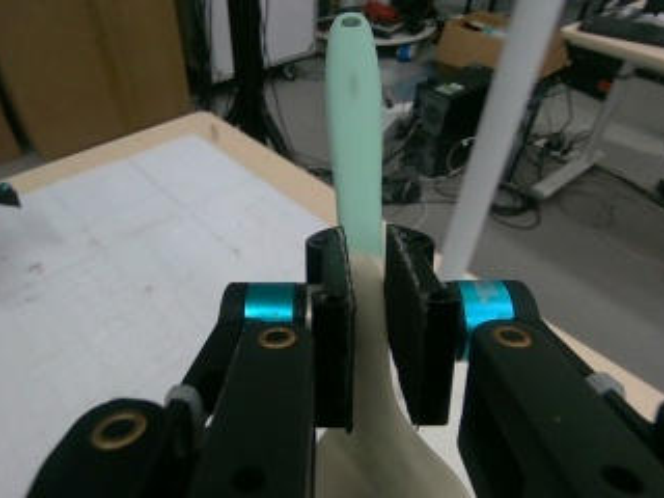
* **pixel (640, 322) to the handle @ (353, 125) straight line (meters):** 1.58
